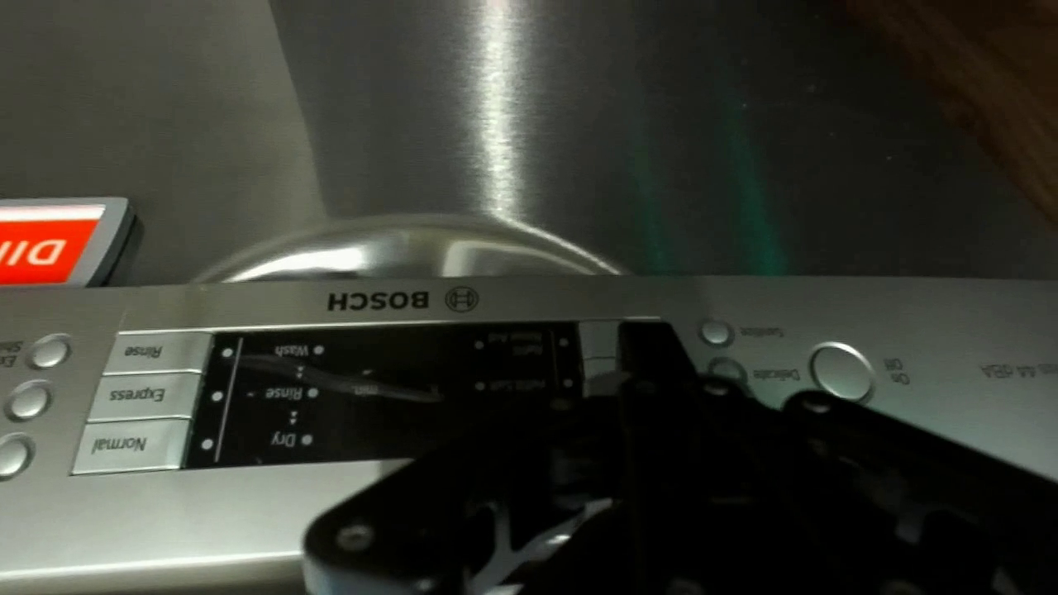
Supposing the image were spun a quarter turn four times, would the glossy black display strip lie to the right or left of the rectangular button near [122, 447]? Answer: right
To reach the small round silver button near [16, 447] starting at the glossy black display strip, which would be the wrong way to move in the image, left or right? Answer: right
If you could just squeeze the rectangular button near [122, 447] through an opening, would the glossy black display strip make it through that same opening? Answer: no
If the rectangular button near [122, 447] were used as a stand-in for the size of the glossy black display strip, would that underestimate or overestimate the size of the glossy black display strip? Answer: underestimate
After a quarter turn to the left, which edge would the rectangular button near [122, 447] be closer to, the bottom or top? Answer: bottom
